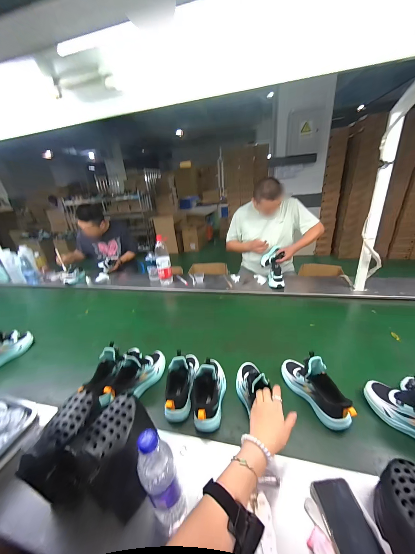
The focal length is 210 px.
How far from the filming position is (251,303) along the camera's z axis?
1.26 m

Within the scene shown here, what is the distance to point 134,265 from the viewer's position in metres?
1.93

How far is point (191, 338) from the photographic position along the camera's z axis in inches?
46.51

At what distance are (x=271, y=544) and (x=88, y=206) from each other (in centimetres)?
173.6

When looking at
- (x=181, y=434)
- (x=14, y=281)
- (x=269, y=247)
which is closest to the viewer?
(x=181, y=434)

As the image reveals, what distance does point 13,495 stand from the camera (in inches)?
18.21

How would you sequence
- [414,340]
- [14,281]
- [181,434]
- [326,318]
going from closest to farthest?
1. [181,434]
2. [414,340]
3. [326,318]
4. [14,281]

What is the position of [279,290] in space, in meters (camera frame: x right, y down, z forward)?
(0.408, 0.077, 1.178)

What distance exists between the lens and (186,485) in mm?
448

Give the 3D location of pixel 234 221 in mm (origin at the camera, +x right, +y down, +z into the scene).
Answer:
(197, -412, 1540)

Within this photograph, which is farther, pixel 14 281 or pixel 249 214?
pixel 14 281

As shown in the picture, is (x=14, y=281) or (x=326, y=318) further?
(x=14, y=281)

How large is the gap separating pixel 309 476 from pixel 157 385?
47.8 cm

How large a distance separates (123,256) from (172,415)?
143.4cm

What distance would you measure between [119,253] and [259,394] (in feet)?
5.34

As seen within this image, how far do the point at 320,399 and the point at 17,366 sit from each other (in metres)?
1.05

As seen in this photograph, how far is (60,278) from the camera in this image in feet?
5.10

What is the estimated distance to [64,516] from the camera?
41.2 cm

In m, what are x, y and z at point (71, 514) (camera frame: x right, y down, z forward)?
(-0.271, 0.474, 0.414)

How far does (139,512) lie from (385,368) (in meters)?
1.06

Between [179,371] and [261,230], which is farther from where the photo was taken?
[261,230]

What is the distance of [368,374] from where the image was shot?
97.5 centimetres

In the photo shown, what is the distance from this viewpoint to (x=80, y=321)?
1028 millimetres
